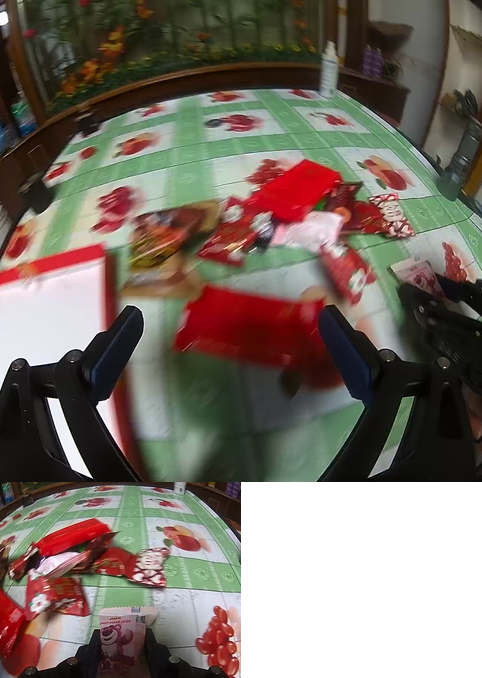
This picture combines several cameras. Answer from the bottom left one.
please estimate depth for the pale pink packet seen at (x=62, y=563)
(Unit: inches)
It's about 6.1 in away.

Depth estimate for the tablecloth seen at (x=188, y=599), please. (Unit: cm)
It's about 14.8 cm away.

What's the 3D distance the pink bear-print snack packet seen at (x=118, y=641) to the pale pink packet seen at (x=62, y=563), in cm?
Estimated: 10.9 cm.

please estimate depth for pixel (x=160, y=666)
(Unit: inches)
2.5 in from the camera.

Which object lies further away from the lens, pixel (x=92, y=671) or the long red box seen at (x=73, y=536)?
The more distant is the long red box seen at (x=73, y=536).

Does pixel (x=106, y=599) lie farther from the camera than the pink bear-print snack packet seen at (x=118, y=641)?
Yep.

